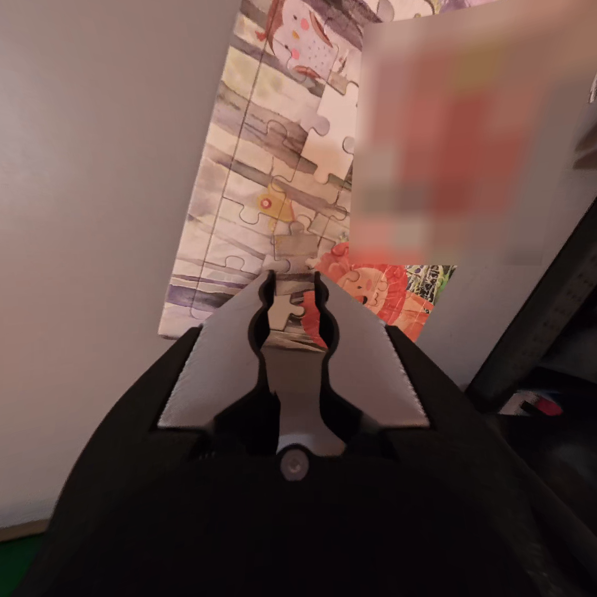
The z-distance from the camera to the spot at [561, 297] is 29.9 cm.
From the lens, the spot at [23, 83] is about 8.7 cm away.
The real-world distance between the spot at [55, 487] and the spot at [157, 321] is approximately 12.7 cm.
